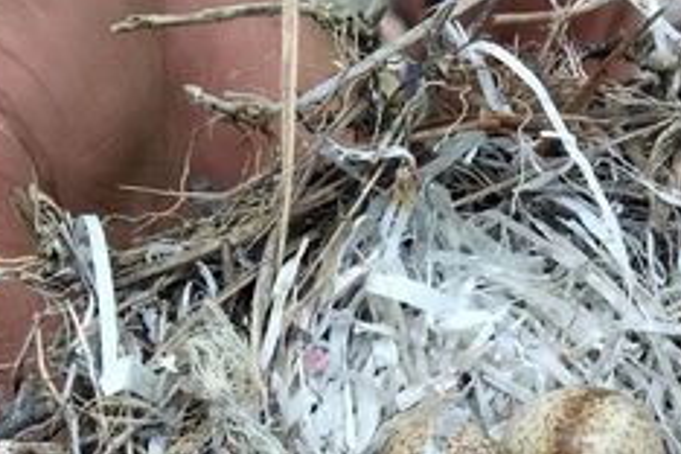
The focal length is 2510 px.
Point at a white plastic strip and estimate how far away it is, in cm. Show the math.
Location: (568, 146)
Endpoints: (493, 42), (630, 272)
Size in the image = √((630 - 493)² + (272 - 42)²) = 268 px
Actual size ≈ 3.3 cm
Distance = focal length × actual size / size in the image = 2510 × 3.3 / 268 = 30.9 cm
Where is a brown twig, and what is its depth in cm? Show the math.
Location: (216, 16)
Endpoints: (112, 24), (330, 10)
Size in the image = √((330 - 112)² + (24 - 10)²) = 218 px
Actual size ≈ 2.5 cm
Distance = focal length × actual size / size in the image = 2510 × 2.5 / 218 = 28.8 cm
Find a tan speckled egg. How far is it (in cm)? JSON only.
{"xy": [589, 452], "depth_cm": 29.3}
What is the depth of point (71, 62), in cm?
32.5
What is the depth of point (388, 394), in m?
0.310
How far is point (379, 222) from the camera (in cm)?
30.7
